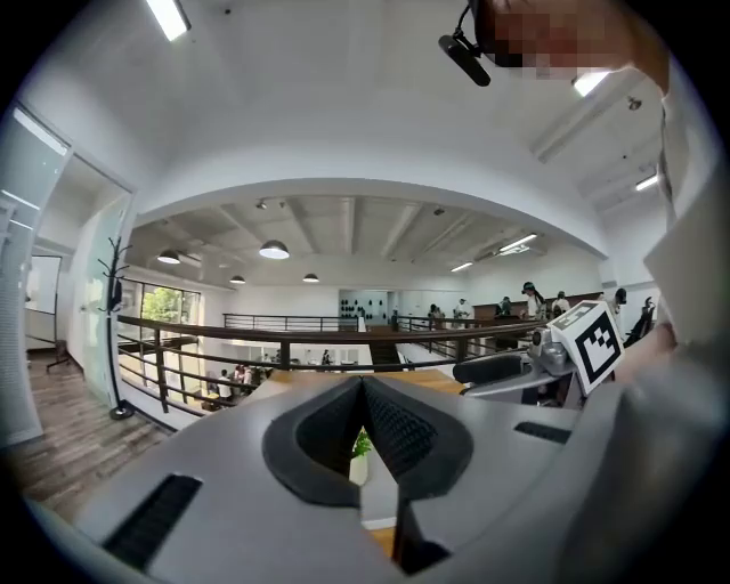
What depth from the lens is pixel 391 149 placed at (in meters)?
1.248

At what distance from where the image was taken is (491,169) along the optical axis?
135.5cm

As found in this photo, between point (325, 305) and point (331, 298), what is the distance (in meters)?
0.362

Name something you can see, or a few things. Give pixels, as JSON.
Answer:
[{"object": "pot", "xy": [358, 448]}]

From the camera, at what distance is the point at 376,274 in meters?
6.816

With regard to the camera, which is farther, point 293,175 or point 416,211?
point 416,211

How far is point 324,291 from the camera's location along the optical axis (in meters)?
6.934

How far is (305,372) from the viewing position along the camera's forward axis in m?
0.936

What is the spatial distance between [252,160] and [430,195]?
1.595m

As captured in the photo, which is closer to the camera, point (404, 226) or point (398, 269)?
point (404, 226)

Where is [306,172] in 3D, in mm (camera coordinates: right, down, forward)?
(-431, -939, 1142)

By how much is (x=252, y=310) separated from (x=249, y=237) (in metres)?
3.199

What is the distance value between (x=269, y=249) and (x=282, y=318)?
4.775 meters

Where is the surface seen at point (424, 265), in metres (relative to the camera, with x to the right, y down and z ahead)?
(2.573, -1.158, 6.742)

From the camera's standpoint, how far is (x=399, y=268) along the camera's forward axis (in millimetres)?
6814

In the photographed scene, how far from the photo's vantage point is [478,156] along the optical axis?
136.8 cm

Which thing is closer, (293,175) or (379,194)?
(293,175)

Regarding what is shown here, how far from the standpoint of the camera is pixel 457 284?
668.0 cm
